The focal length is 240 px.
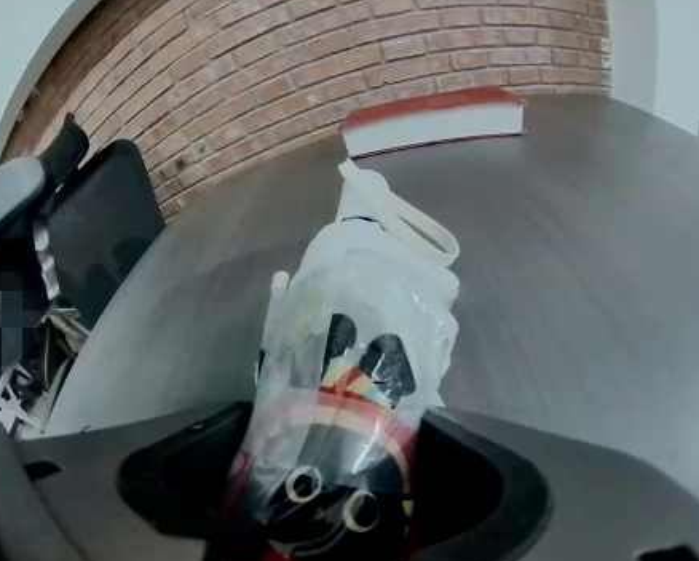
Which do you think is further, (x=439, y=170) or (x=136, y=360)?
(x=439, y=170)

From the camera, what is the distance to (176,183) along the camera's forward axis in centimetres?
68.8

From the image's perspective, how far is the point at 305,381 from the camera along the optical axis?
60mm

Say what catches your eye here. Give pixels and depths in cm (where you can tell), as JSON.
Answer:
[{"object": "folded umbrella", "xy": [343, 425], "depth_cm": 5.6}, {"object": "grey table", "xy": [621, 266]}]

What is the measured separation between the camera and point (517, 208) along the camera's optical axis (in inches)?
7.34

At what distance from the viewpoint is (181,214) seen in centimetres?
49.8

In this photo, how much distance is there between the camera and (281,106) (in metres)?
0.579

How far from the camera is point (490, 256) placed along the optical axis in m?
0.160

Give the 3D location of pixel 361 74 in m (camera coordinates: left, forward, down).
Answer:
(-0.040, 0.538, -0.553)

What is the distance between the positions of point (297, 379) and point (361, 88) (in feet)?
2.451

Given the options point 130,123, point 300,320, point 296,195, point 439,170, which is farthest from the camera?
point 130,123

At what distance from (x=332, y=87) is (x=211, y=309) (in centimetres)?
66.1

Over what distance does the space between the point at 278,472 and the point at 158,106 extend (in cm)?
92.1

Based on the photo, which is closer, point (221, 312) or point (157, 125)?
point (221, 312)

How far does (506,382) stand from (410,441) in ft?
0.233

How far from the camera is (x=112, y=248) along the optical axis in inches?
20.86

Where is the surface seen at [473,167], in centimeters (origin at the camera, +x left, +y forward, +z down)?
(-14.5, 25.4, -13.2)

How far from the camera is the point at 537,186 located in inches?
7.89
